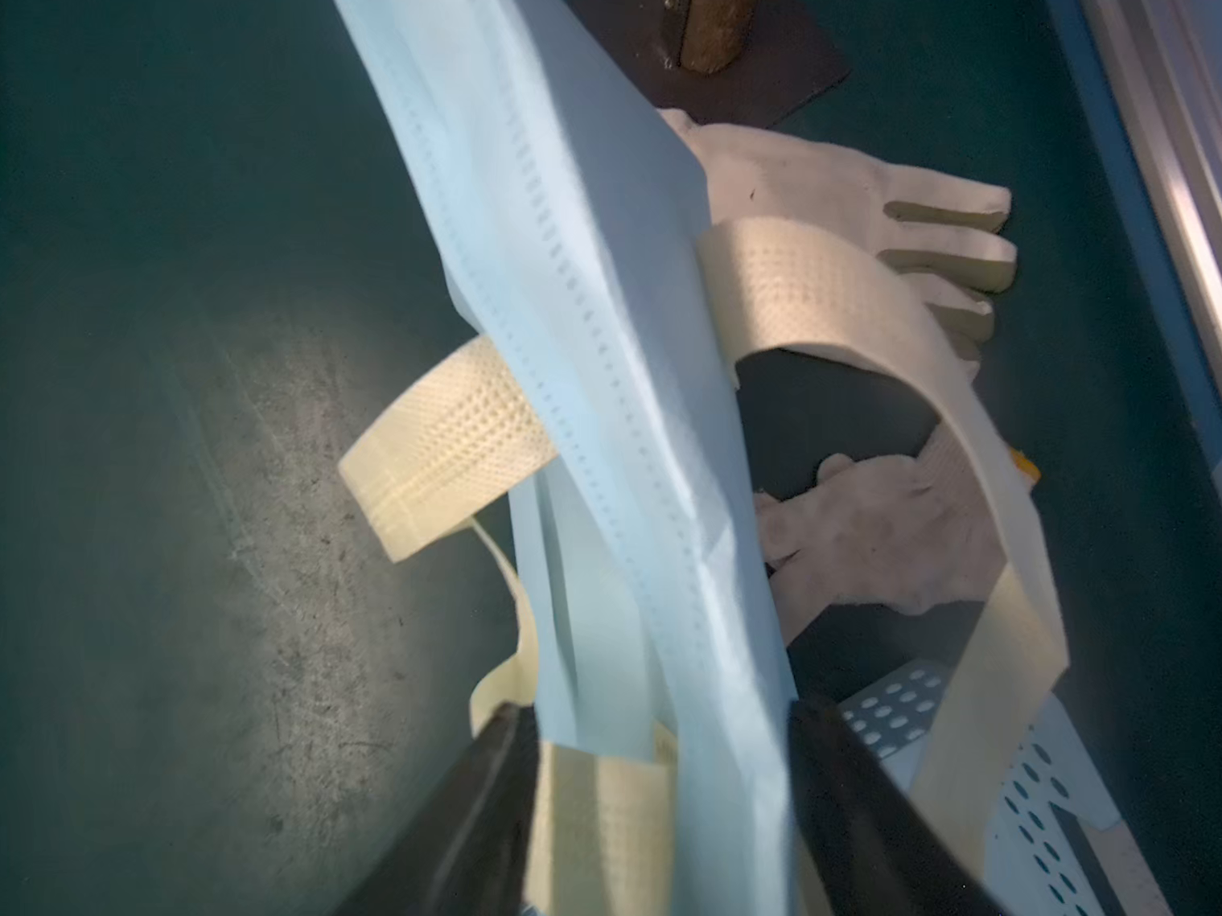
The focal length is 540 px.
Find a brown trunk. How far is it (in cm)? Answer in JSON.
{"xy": [717, 55], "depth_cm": 35.0}
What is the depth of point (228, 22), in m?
0.349
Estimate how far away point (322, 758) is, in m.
0.286
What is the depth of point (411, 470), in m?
0.104
